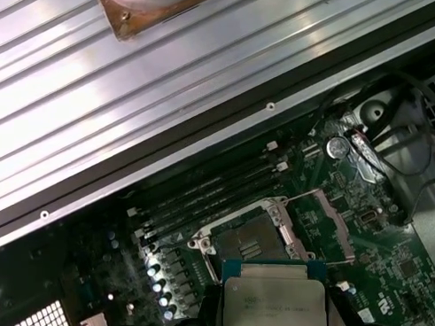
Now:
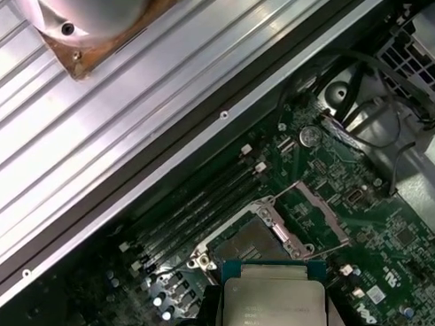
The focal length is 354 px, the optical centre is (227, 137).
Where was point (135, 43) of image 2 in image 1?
[184, 17]
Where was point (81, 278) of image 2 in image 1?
[82, 232]
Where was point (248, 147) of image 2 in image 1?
[274, 144]
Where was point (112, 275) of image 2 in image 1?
[114, 237]
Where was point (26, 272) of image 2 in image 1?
[44, 213]
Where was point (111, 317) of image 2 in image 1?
[103, 276]
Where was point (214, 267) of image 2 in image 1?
[214, 252]
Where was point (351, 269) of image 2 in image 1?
[347, 287]
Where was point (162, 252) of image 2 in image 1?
[166, 225]
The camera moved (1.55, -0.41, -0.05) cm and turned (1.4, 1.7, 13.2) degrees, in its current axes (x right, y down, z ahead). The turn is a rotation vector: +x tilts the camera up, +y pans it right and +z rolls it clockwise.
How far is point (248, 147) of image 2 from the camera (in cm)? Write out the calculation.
Match in image 1: (274, 144)
Lens distortion: small
With the camera's turn undone = (274, 144) rotated by (-1.4, -1.7, -13.2) degrees = (265, 143)
Disparity in x = 265 - 248 = 17 px
Pixels from centre = 265 - 227 = 38 px
Depth = (focal length * move right - pixels from centre * move ahead) / disparity = (354 * 1.55 - 38 * (-0.05)) / 17 = (548.7 - (-1.9)) / 17 = 550.6 / 17 = 32.4 cm
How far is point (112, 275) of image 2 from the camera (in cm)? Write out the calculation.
Match in image 1: (114, 237)
Lens distortion: small
With the camera's turn undone = (114, 237) rotated by (-1.4, -1.7, -13.2) degrees = (129, 272)
Disparity in x = 129 - 112 = 17 px
Pixels from centre = 129 - 227 = -98 px
Depth = (focal length * move right - pixels from centre * move ahead) / disparity = (354 * 1.55 - (-98) * (-0.05)) / 17 = (548.7 - 4.9) / 17 = 543.8 / 17 = 32.0 cm
